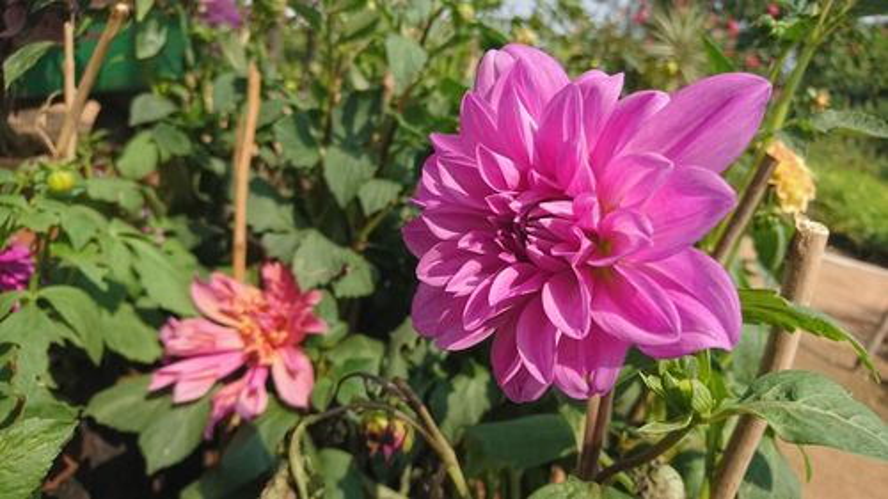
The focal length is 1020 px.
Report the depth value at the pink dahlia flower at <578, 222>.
373 millimeters.
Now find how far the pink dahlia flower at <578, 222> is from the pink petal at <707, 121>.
58 millimeters.
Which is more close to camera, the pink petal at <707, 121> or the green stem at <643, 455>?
The pink petal.
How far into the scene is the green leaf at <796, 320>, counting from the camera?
406 millimeters.
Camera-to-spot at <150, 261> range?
694 millimeters.
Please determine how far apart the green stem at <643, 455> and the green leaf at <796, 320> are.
105 millimeters.
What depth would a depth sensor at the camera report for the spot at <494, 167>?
385 millimeters.
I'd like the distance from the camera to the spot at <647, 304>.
360 millimeters.
